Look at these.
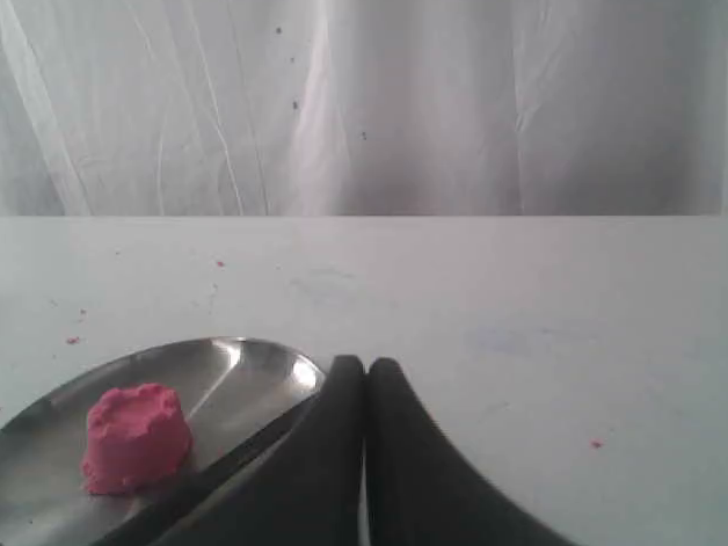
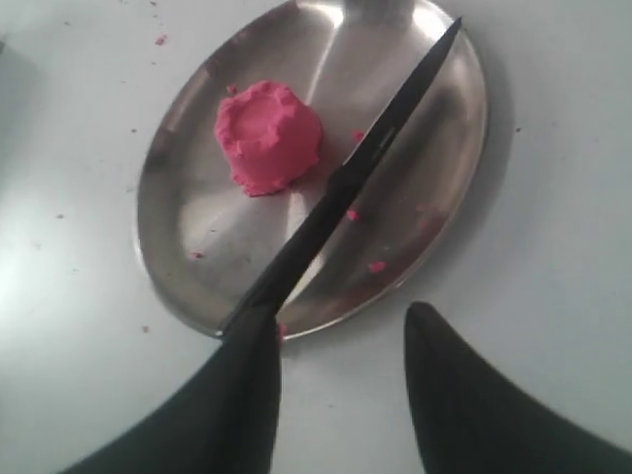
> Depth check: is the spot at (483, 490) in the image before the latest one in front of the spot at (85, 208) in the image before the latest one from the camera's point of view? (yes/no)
yes
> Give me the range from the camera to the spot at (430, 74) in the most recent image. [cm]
~32.0 cm
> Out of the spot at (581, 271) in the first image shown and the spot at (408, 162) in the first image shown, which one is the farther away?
the spot at (408, 162) in the first image shown
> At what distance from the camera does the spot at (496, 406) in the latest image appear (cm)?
~7.5 cm
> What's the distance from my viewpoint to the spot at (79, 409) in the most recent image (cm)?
~35.2 cm
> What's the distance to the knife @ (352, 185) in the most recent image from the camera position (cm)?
~30.6 cm
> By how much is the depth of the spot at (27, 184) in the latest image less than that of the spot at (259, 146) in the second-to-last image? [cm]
27.8 cm
